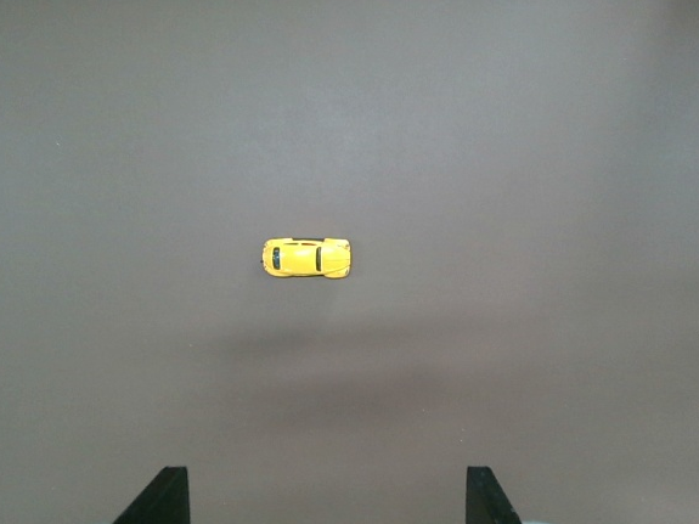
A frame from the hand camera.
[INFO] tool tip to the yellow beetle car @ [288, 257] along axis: 394 millimeters
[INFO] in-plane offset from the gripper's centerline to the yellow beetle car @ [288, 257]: Left by 72 millimeters; up by 73 millimeters
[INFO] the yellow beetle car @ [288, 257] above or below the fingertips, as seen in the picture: Above
